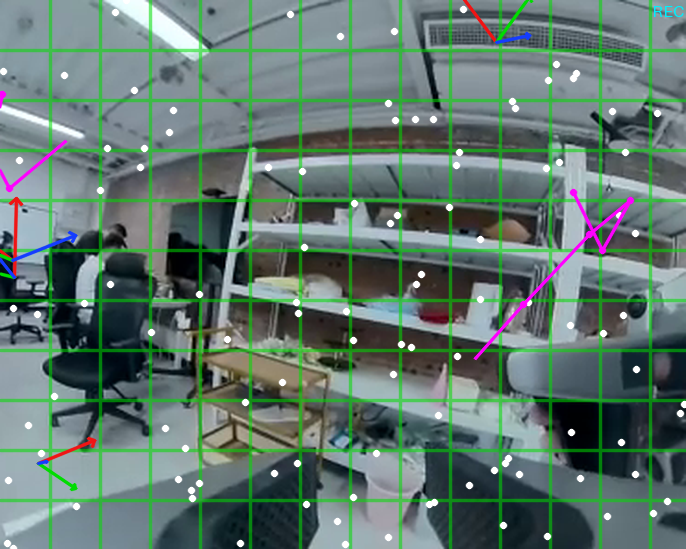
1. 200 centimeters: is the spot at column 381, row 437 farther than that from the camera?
Nope.
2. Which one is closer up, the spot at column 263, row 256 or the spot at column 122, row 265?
spot at column 122, row 265
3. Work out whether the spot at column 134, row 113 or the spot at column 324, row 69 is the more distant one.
spot at column 134, row 113
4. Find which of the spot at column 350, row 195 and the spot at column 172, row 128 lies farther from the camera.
spot at column 172, row 128
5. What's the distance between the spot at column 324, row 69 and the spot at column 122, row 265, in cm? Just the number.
213
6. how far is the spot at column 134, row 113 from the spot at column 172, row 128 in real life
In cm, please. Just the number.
53
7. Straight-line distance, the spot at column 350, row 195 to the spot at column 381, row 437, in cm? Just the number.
176
